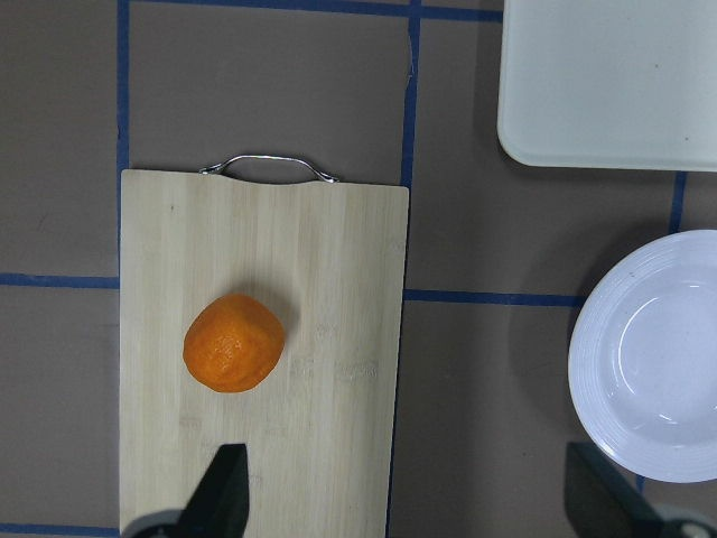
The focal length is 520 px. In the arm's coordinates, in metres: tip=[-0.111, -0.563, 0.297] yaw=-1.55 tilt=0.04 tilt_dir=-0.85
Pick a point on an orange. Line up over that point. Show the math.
Orange: pixel (233, 342)
Spot straight below the gripper: (366, 307)
Offset right in the picture: about -0.102 m
Offset up in the picture: about -0.013 m
Picture right, in the arm's axes = (cos(yaw), sin(yaw)) = (cos(-1.55), sin(-1.55)) = (0.021, -1.000)
Picture up, in the arm's axes = (-sin(yaw), cos(yaw)) = (1.000, 0.021)
Move = offset right * picture right + offset up * picture up = -0.102 * (0.021, -1.000) + (-0.013) * (1.000, 0.021) = (-0.015, 0.102) m
New position = tip + move = (-0.111, -0.563) + (-0.015, 0.102) = (-0.126, -0.461) m
Distance to move = sqrt((-0.015)^2 + 0.102^2) = 0.103 m
Lined up before the move (within 0.02 m)? 0.103 >= 0.02, so no
